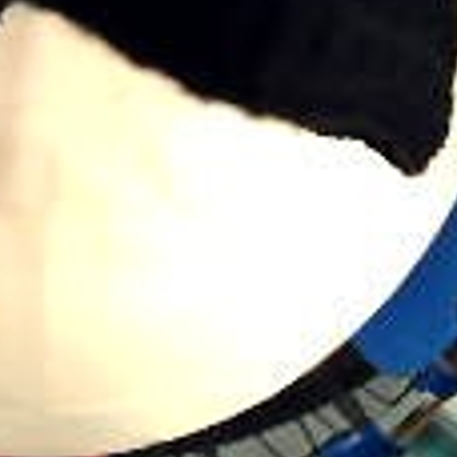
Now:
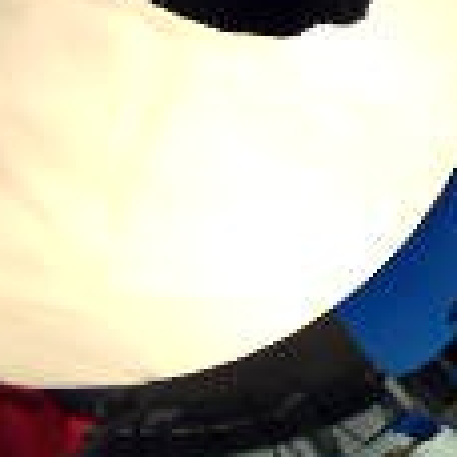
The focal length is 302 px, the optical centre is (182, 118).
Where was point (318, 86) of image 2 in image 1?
[308, 198]
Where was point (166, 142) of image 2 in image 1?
[98, 317]
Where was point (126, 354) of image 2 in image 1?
[120, 439]
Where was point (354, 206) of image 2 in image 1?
[357, 285]
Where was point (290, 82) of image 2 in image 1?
[265, 210]
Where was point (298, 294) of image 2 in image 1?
[295, 367]
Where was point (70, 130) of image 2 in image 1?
out of view
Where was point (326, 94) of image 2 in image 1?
[320, 202]
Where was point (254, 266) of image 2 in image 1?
[239, 368]
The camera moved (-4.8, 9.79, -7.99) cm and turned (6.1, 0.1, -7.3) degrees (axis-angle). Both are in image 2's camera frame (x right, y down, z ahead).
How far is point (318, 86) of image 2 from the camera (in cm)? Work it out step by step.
Same point in image 1: (308, 198)
Lens distortion: too large to triangulate
Estimated depth ~ 23.5 cm
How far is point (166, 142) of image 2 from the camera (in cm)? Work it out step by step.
Same point in image 1: (98, 317)
Lens distortion: too large to triangulate
Estimated depth ~ 20.7 cm
